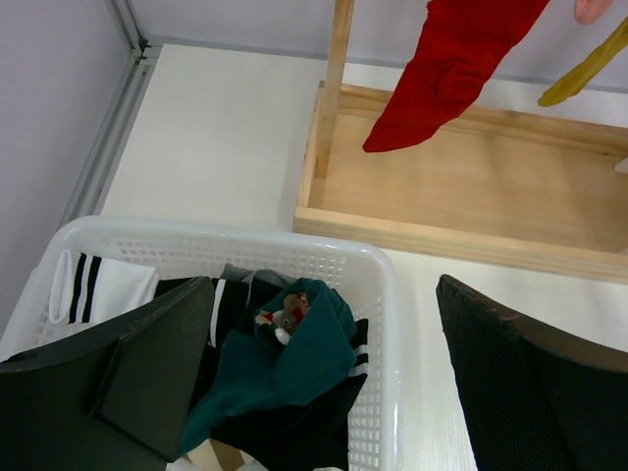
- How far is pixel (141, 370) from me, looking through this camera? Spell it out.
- Nine centimetres
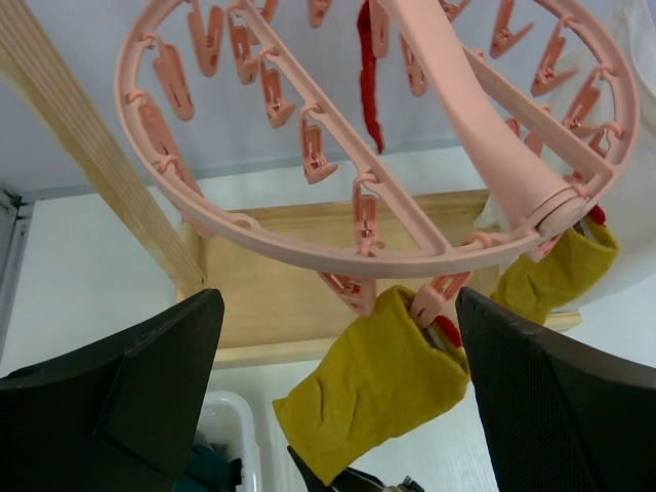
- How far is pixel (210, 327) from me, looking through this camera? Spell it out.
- Fourteen centimetres
